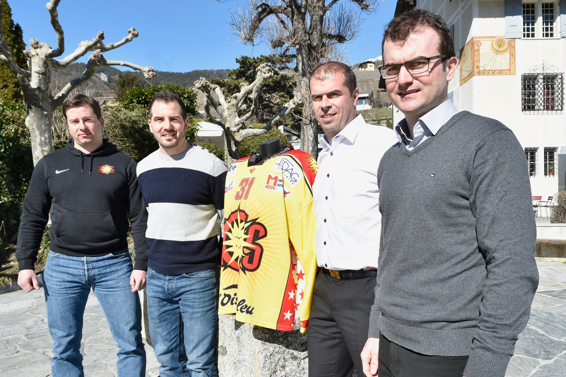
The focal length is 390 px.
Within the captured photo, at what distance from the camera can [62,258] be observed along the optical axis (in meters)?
2.57

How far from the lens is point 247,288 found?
2.24 meters

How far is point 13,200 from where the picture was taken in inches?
324

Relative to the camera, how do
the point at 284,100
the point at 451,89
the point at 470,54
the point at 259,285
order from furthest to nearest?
the point at 284,100
the point at 451,89
the point at 470,54
the point at 259,285

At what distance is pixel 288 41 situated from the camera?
11047 mm

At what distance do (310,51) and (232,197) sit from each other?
954cm

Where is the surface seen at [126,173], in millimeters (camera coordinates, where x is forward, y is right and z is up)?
(2709, -1084, 101)

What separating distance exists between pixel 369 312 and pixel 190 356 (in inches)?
48.8

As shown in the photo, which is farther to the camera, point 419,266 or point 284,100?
point 284,100

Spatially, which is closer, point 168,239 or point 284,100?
point 168,239

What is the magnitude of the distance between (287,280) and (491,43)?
15184 mm

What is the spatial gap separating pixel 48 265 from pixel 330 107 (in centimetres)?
211

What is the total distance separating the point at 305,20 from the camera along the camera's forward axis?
1092 centimetres

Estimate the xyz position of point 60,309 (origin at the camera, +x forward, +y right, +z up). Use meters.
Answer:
(2.51, -1.43, -0.78)

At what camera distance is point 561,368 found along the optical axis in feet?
12.1

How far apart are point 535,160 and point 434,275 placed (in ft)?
53.3

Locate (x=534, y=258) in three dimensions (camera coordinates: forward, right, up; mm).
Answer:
(1061, 682, -191)

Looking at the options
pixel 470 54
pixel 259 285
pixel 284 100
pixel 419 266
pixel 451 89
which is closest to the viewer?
pixel 419 266

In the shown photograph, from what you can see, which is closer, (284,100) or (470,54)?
(470,54)

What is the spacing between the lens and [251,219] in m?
2.26

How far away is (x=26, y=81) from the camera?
6.70 m

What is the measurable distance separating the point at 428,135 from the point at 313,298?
3.75ft

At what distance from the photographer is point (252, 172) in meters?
2.34
